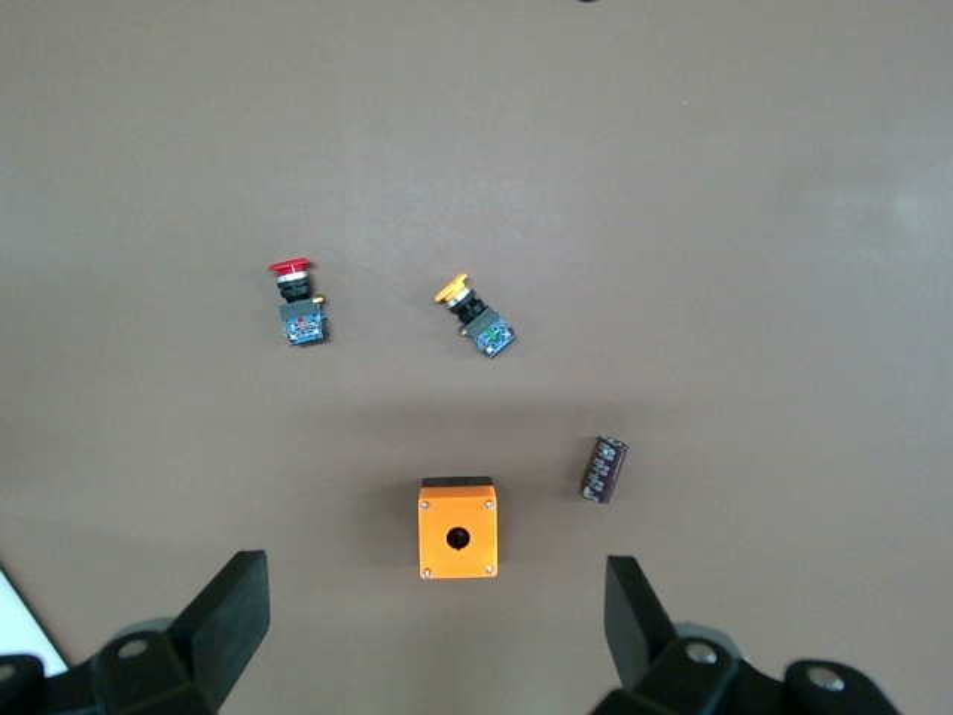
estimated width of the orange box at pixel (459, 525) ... 7.4cm
